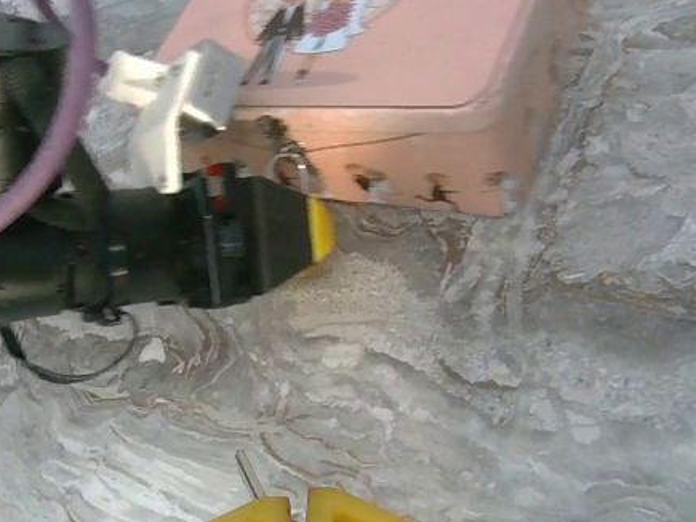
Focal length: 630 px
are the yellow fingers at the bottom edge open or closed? Nearly closed, small gap
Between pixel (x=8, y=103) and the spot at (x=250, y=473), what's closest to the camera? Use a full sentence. From the camera's viewpoint, the closer of pixel (x=8, y=103) and the spot at (x=250, y=473) is pixel (x=8, y=103).
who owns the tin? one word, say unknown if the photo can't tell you Unknown
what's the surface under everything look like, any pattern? It has a grey and white marbled pattern with brownish veins.
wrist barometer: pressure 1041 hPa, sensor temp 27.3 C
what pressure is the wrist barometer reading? The wrist barometer reads 1041 hPa.
